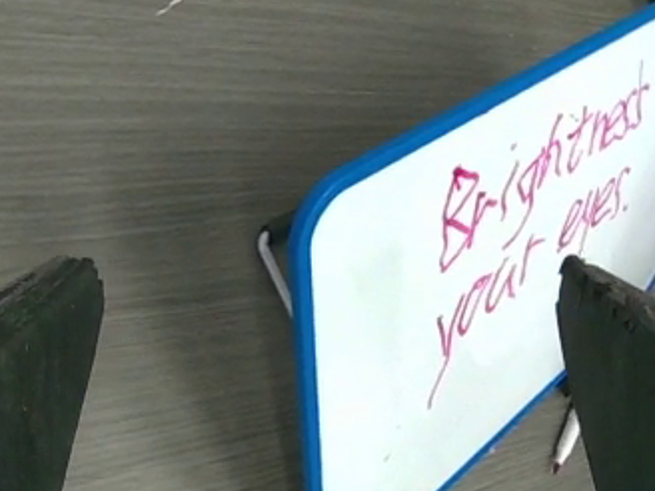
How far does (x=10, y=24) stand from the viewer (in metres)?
0.330

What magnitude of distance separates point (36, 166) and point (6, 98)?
0.102ft

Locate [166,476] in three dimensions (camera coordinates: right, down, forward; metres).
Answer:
(-0.068, 0.097, 0.340)

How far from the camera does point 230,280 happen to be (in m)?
0.369

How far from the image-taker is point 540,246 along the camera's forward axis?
346mm

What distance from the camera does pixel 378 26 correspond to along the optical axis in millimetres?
442

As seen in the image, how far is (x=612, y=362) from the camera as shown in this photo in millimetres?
122

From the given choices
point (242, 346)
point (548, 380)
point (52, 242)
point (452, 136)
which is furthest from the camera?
point (548, 380)

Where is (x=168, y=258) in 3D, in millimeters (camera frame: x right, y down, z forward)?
(-71, 5, 354)

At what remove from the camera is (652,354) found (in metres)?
0.106

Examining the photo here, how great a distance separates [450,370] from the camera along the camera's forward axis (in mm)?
337

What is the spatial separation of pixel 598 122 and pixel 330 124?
0.455ft

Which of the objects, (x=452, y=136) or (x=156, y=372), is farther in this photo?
(x=156, y=372)

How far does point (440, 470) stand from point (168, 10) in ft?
0.832

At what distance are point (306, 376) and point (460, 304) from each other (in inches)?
3.04

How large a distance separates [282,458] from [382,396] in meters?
0.085

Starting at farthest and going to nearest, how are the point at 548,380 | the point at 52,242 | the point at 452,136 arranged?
the point at 548,380 > the point at 52,242 > the point at 452,136

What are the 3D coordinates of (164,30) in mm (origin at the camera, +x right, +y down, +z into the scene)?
(-78, -102, 369)

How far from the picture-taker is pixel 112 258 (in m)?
0.340

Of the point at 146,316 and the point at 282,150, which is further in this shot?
the point at 282,150

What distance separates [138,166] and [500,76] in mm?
250

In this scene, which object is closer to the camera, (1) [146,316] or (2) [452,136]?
(2) [452,136]

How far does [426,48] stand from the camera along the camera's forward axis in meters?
0.460
